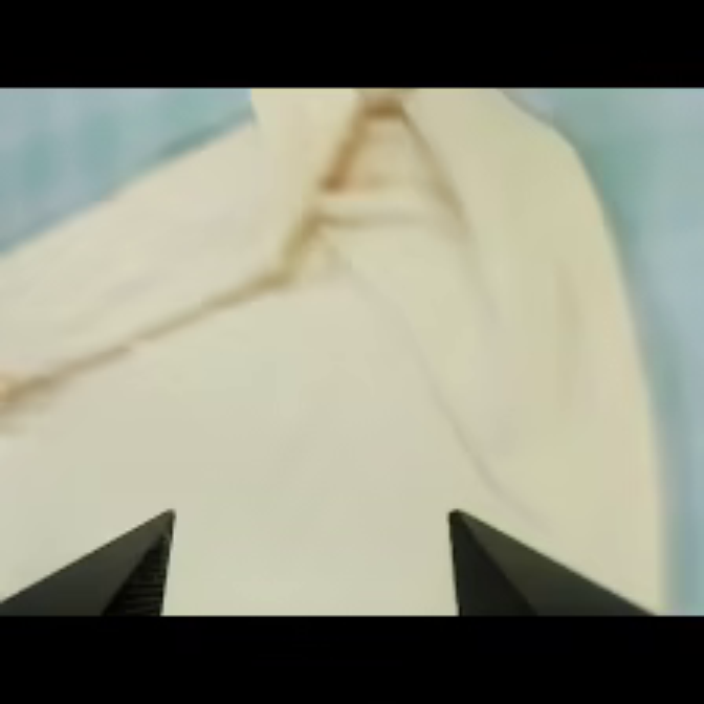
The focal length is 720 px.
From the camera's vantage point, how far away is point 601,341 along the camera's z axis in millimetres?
288

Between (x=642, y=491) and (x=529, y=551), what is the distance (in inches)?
5.81

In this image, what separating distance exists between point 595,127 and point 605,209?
3.1 centimetres

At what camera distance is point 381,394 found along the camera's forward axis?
0.347m

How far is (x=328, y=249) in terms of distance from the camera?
361mm

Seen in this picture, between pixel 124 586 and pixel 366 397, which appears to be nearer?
pixel 124 586

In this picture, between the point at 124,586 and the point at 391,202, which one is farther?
the point at 391,202

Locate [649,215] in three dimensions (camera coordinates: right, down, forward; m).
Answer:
(0.128, -0.066, 0.271)

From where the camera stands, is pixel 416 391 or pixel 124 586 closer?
pixel 124 586

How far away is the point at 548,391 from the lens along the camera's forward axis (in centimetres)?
30.7

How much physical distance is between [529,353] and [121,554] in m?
0.209

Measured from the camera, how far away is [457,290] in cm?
32.8

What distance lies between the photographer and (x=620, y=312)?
0.925 ft

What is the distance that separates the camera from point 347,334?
35.6 centimetres

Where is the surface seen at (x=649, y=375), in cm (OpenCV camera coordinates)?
(13.3, -0.6, 27.9)

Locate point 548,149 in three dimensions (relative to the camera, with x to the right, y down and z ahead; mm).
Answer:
(97, -97, 289)

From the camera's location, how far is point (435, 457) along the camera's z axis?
334mm

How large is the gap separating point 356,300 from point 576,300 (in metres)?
0.106

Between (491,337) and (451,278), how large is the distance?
1.34 inches

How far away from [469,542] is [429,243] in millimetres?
190

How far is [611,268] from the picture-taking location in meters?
0.281
